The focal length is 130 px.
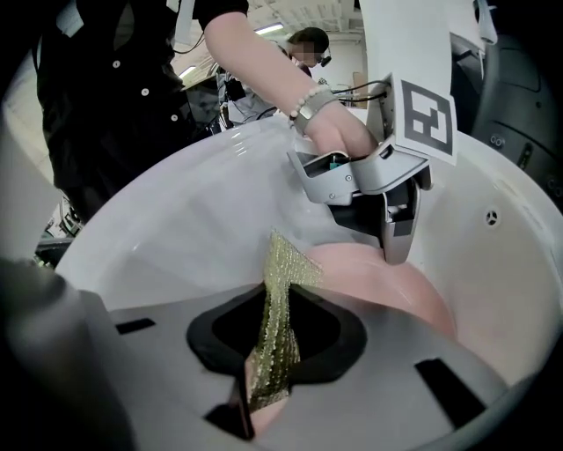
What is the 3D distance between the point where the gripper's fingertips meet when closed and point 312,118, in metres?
0.161

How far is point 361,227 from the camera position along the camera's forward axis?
6.40 inches

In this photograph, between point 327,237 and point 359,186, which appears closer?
point 359,186

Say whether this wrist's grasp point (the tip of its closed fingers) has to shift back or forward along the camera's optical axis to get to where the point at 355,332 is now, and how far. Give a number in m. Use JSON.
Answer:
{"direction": "back", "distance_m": 0.064}

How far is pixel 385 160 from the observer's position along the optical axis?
7.4 centimetres

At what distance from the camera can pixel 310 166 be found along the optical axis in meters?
0.120

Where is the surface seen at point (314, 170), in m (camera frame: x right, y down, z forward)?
(0.033, -0.048, 0.121)

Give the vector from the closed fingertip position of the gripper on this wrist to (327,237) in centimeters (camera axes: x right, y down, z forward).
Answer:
(7.9, -2.6, 8.9)

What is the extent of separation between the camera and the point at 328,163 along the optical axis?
118mm

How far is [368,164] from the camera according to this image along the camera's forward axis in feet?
0.271

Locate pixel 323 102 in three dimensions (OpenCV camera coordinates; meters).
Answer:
(0.042, -0.115, 0.101)

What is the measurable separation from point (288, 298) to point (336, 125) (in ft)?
0.532

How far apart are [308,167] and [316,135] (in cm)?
4.0

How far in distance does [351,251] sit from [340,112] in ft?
0.534

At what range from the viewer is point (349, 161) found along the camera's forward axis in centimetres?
10.3

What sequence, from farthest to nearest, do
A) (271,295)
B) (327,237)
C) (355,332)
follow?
(327,237)
(271,295)
(355,332)

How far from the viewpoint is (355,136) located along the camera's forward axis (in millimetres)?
103

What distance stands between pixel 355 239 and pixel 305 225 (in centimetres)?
8.1

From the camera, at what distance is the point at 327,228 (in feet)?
0.664

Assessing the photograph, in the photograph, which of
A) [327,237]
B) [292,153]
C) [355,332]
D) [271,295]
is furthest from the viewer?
[327,237]

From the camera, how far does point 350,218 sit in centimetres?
16.6

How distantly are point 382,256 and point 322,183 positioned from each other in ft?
0.416

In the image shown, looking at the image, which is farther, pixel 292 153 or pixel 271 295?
pixel 292 153

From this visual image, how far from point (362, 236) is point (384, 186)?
0.125m

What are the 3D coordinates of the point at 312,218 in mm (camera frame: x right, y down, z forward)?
(52, -1, 210)
